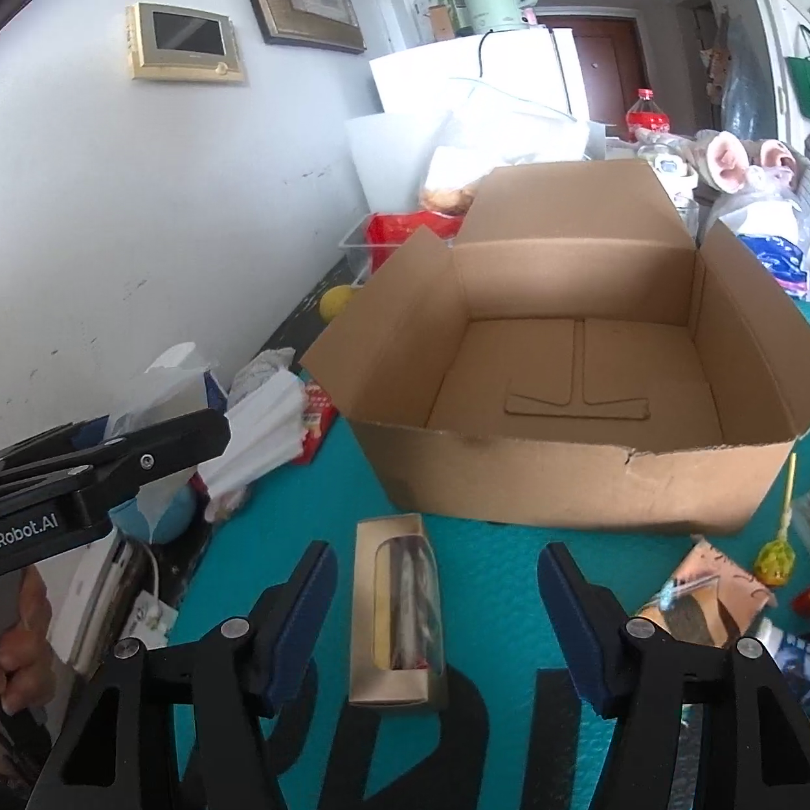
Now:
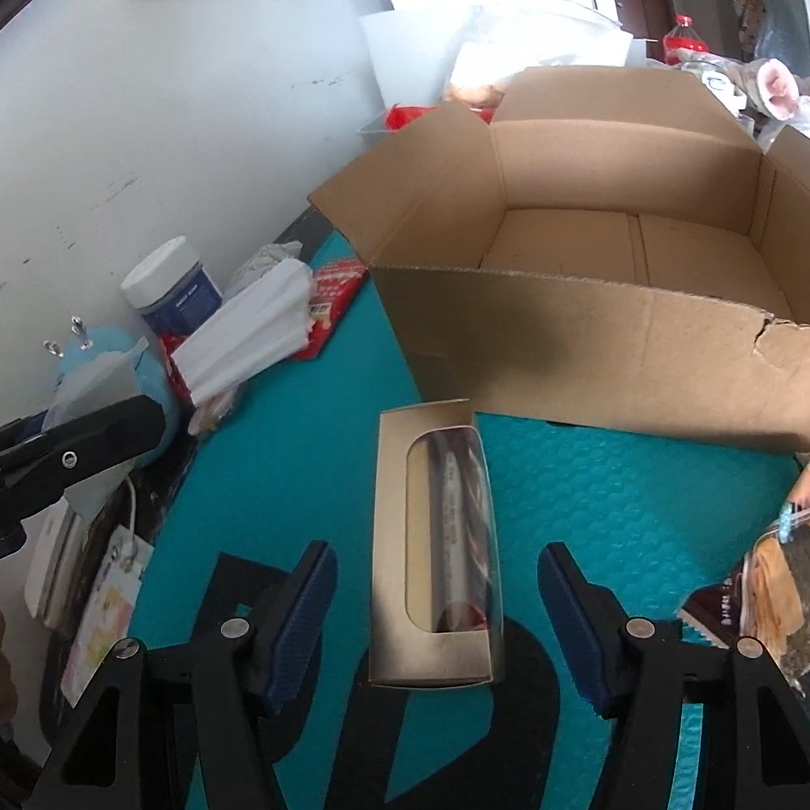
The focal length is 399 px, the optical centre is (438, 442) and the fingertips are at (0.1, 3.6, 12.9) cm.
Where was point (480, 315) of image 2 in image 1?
[427, 455]
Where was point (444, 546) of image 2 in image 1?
[400, 615]
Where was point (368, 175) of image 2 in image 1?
[345, 337]
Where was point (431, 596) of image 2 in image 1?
[390, 647]
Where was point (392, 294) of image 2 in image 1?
[363, 438]
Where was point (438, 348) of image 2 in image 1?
[400, 472]
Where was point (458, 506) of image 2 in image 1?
[410, 589]
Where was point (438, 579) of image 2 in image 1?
[395, 637]
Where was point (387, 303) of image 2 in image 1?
[360, 439]
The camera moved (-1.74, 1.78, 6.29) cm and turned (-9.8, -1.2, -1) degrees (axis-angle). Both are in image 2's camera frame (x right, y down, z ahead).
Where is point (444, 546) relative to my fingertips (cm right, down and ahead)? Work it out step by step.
In image 1: (400, 615)
Lens distortion: too large to triangulate
Depth: about 11.9 cm
Right of the camera = (x - centre x) * depth / focal length = (444 - 438) * 11.9 / 399 = 0.2 cm
Down from the camera = (y - centre y) * depth / focal length = (546 - 442) * 11.9 / 399 = 3.1 cm
From the fingertips = (right, down, depth) - fingertips = (0.2, 3.1, 11.9) - (0.1, 3.6, 12.9) = (0.1, -0.5, -1.0) cm
Between the fingers? yes
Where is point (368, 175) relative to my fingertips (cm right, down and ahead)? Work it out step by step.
In image 1: (345, 337)
Lens distortion: too large to triangulate
Depth: about 15.0 cm
Right of the camera: about -3.1 cm
Down from the camera: about -12.1 cm
From the fingertips = (right, down, depth) - fingertips = (-3.1, -12.1, 15.0) - (0.1, 3.6, 12.9) = (-3.2, -15.7, 2.1) cm
Between the fingers? no
